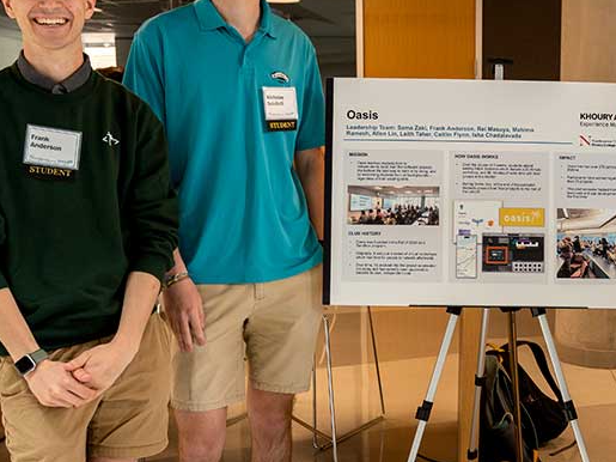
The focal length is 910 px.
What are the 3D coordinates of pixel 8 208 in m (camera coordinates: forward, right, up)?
(2.04, -0.62, 0.04)

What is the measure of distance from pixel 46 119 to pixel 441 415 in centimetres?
272

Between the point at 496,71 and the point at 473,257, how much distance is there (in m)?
0.56

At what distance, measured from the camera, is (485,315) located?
8.57ft

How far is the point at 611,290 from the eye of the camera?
2.39m

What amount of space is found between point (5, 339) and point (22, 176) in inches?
13.6

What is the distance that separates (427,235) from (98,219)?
0.85 m

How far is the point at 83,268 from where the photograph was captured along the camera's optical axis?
6.84 feet

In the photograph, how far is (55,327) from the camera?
209cm

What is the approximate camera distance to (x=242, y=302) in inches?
99.2

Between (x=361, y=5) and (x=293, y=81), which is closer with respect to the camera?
(x=293, y=81)

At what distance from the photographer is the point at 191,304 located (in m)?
2.41

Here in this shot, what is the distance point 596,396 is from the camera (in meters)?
4.55

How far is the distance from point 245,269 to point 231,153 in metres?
0.31

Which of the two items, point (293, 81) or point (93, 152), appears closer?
point (93, 152)

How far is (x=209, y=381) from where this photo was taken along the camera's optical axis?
98.9 inches

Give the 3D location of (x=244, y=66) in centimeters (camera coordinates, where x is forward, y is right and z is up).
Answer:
(250, -16, 44)

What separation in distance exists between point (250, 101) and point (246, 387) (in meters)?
0.96

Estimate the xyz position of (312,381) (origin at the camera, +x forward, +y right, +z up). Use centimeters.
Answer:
(290, 2, -48)

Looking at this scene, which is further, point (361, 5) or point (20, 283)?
point (361, 5)

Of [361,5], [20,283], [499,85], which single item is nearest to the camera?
[20,283]

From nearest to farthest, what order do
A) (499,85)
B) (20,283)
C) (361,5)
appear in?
(20,283), (499,85), (361,5)

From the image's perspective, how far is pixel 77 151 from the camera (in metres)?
2.07
